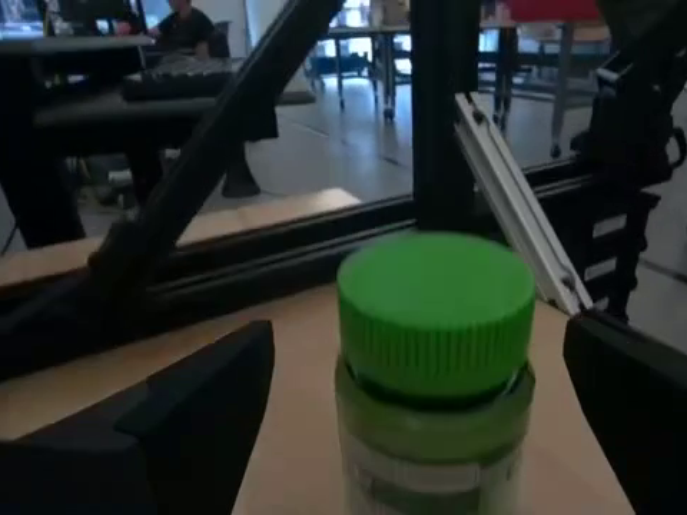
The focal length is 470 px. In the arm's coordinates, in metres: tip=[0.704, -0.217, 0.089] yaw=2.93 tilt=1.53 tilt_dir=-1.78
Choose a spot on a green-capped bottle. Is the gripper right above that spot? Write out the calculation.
Green-capped bottle: pixel (435, 322)
Spot straight below the gripper: (421, 342)
Error right in the picture ≈ 0.002 m
Error up in the picture ≈ -0.022 m (as if seen from straight overhead; perspective puts the point's pixel above the landing spot)
Picture right, in the arm's axes = (cos(yaw), sin(yaw)) = (cos(2.93), sin(2.93)) = (-0.978, 0.210)
Picture up, in the arm's axes = (-sin(yaw), cos(yaw)) = (-0.210, -0.978)
Move = error right × picture right + error up × picture up = 0.002 × (-0.978, 0.210) + (-0.022) × (-0.210, -0.978) = (0.003, 0.022) m
Goal = tip + move = (0.704, -0.217) + (0.003, 0.022) = (0.707, -0.195) m
Distance to move = √(0.003² + 0.022²) = 0.022 m
Lined up (within 0.02 m)? 0.022 ≥ 0.02, so no
